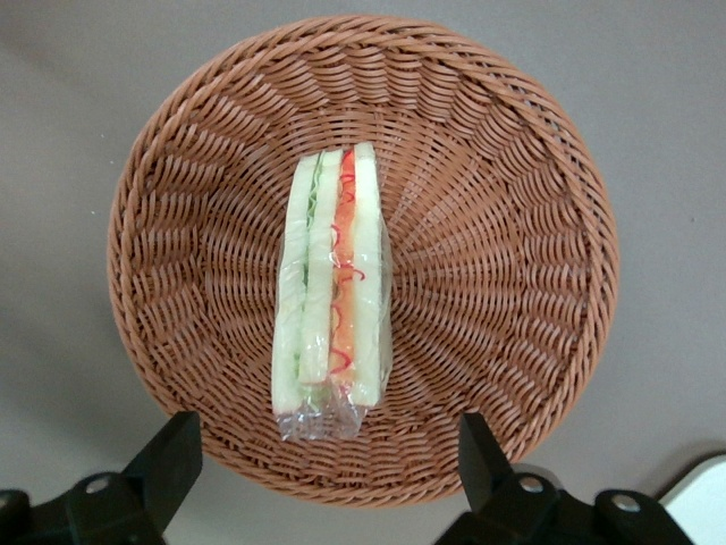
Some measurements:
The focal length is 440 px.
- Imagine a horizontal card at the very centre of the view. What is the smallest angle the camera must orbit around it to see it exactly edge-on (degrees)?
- 75 degrees
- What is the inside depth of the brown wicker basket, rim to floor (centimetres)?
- 4.4 cm
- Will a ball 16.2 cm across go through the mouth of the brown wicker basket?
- yes
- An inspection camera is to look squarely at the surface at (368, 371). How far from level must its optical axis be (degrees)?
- 53 degrees
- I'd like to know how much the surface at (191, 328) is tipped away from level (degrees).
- 61 degrees
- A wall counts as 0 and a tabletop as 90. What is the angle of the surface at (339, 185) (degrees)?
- 42 degrees
